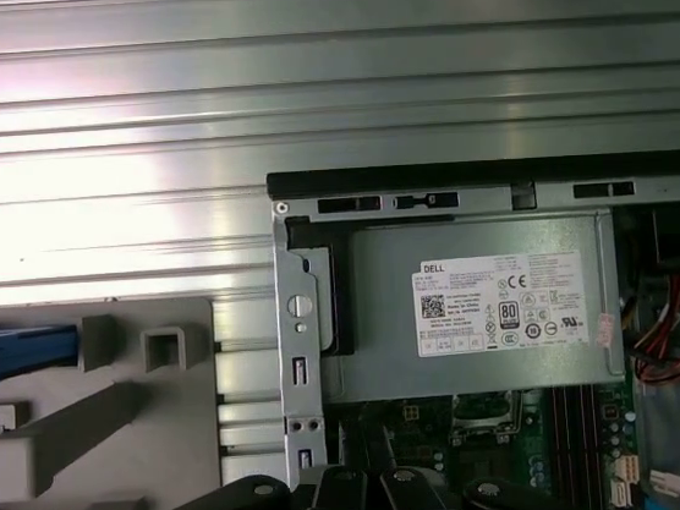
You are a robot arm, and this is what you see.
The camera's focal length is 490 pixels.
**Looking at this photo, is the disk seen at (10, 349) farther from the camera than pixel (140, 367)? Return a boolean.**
false

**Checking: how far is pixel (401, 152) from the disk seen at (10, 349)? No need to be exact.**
roughly 29 centimetres

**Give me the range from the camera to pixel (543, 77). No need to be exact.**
roughly 39 centimetres

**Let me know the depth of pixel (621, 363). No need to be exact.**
roughly 22 centimetres

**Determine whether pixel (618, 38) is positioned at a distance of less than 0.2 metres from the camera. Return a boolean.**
false

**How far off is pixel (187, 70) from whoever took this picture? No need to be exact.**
roughly 38 centimetres

